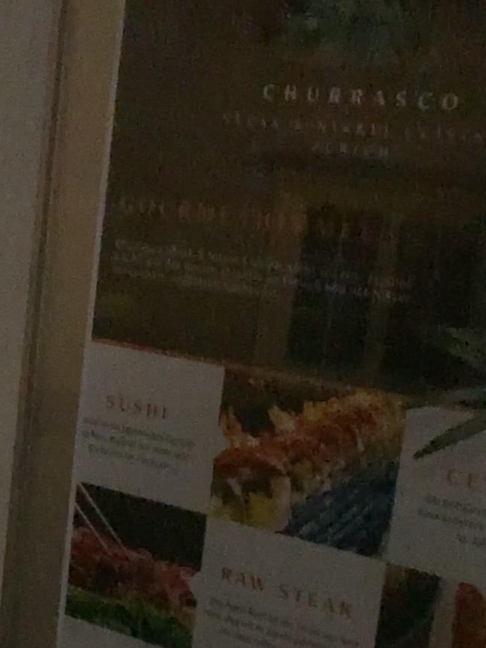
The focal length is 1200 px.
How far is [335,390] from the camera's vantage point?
61cm

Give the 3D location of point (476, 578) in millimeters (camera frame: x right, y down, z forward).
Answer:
(112, 122, 574)

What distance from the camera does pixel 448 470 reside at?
58cm

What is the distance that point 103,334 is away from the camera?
68cm

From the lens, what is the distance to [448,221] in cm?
58

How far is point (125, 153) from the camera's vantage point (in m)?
0.67

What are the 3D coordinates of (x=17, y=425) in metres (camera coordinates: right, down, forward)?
(-0.14, 0.06, 0.74)

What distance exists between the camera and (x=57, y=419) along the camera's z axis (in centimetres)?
70

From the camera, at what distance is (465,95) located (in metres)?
0.57

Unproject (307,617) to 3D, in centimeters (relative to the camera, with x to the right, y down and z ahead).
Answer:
(3, 15, 62)

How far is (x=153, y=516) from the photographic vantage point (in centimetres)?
66

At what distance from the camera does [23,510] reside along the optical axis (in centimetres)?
73
